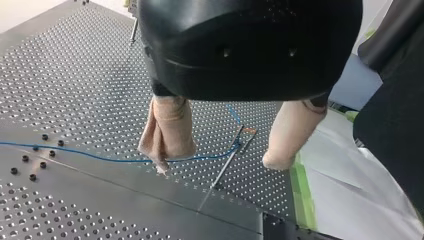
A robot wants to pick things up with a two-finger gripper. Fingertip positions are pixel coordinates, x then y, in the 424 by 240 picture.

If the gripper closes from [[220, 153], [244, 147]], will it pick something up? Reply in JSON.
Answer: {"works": true}

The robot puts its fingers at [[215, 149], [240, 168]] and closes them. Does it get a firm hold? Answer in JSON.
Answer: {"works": false, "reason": "misses"}

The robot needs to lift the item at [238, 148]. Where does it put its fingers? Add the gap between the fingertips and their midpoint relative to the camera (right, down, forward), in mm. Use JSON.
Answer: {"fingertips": [[224, 144], [241, 157]], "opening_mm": 41, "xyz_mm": [34, 41, 591]}

